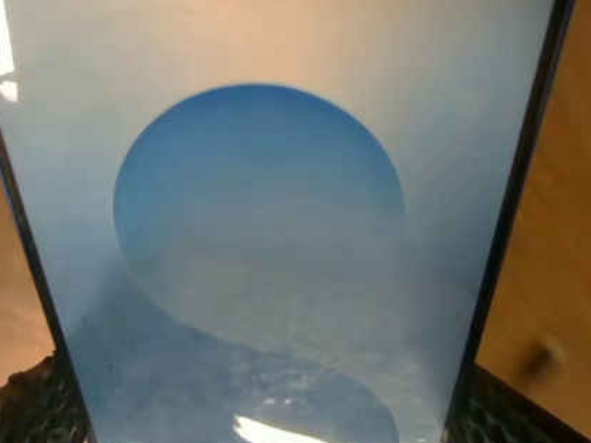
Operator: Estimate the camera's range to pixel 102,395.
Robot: roughly 8.9 centimeters
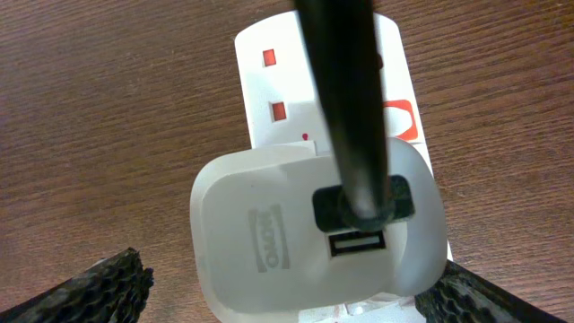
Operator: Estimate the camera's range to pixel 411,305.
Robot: roughly 10.3 centimeters
